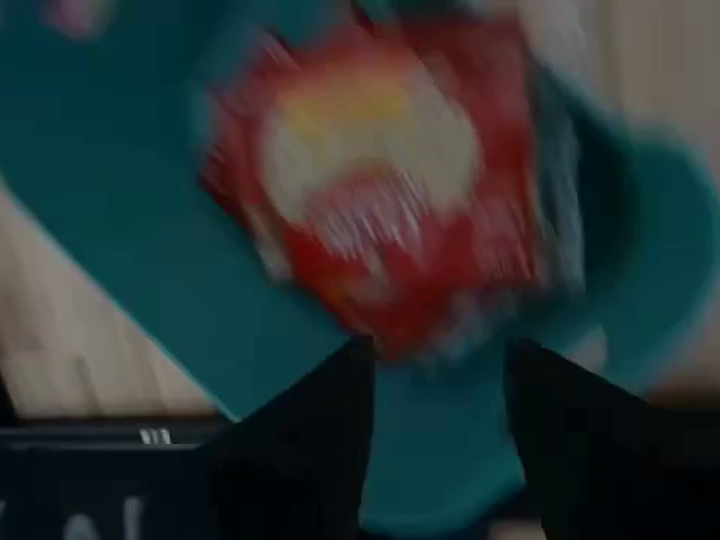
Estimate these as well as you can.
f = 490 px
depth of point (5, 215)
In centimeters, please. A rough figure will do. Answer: 38 centimeters
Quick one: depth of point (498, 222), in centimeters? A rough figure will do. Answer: 20 centimeters
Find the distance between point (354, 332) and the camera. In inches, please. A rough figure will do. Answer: 10 inches
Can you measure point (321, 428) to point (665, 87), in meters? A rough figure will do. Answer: 0.24 meters
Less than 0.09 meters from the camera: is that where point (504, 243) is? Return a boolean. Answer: false
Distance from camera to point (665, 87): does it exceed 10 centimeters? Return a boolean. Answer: true
